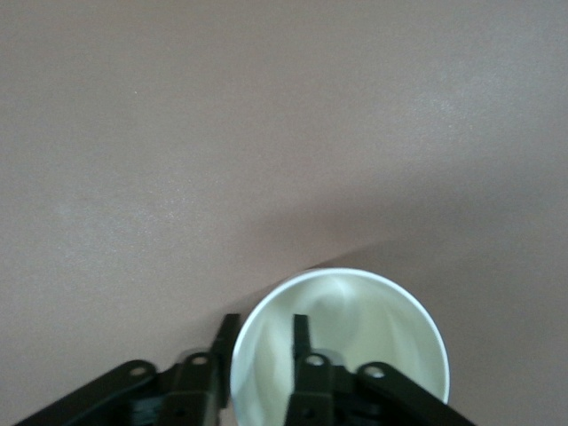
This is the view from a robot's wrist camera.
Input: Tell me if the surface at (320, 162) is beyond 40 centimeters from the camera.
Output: no
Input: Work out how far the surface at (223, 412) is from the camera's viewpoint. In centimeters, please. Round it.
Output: It's 20 centimeters away.
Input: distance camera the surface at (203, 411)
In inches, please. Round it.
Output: It's about 3 inches away.
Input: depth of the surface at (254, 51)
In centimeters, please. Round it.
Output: Depth: 21 centimeters.
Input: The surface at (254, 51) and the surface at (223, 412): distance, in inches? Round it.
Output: They're about 8 inches apart.
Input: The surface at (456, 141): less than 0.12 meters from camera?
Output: no
